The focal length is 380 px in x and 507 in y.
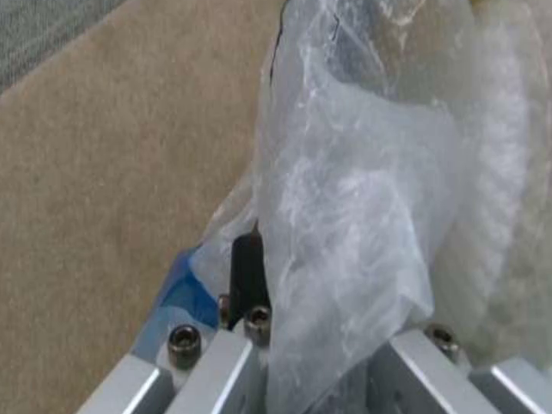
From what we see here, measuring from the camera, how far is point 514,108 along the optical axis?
0.448ft

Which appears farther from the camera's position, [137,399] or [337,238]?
[337,238]

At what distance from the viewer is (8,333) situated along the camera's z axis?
1.060ft

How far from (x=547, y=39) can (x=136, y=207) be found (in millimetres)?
377

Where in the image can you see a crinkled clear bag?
(350, 206)

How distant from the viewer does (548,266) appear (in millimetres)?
127

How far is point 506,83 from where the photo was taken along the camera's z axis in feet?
0.457

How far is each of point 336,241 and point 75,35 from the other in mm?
513

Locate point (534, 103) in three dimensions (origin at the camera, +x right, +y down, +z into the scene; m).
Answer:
(0.087, -0.026, 0.135)

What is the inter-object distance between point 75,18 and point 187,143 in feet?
0.683

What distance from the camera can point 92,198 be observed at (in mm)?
404

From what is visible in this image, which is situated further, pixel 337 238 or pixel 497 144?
pixel 497 144

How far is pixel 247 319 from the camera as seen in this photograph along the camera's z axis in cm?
10.3

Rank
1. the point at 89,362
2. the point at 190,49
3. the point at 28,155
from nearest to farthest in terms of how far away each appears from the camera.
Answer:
the point at 89,362 < the point at 28,155 < the point at 190,49

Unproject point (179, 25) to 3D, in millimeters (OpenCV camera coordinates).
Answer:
(-143, -199, 555)

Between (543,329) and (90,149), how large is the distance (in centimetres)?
43.3

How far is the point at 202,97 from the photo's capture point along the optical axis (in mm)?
514

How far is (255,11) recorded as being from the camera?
626mm
